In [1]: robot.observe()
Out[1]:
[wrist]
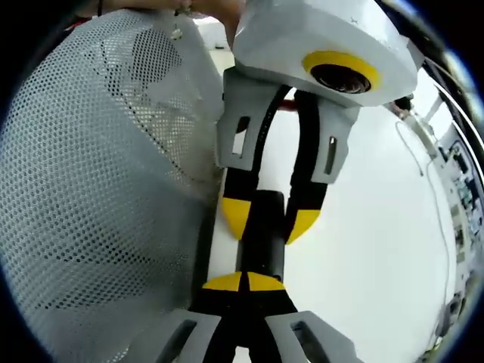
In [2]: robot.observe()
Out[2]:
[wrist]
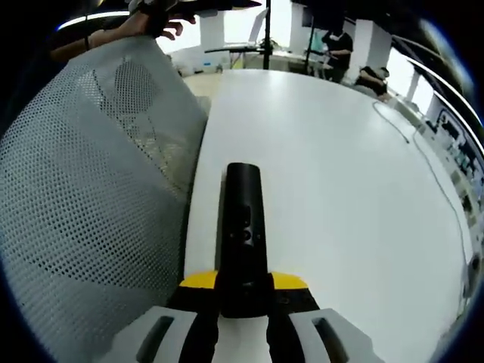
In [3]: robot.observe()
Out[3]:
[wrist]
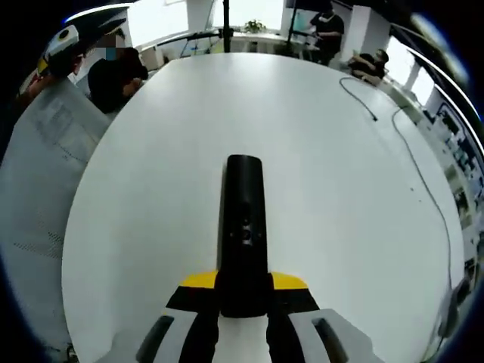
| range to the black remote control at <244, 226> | 4.8 inches |
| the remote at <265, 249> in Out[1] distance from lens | 5.2 inches |
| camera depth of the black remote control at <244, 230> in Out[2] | 4.8 inches |
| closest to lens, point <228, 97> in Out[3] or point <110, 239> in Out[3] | point <110, 239> in Out[3] |
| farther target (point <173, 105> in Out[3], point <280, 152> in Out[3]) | point <173, 105> in Out[3] |
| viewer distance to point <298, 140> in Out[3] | 8.0 inches |
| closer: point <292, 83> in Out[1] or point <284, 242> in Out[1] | point <292, 83> in Out[1] |
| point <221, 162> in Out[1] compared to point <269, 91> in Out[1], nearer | point <269, 91> in Out[1] |
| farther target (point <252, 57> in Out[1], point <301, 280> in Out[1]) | point <301, 280> in Out[1] |
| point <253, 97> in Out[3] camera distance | 10.1 inches |
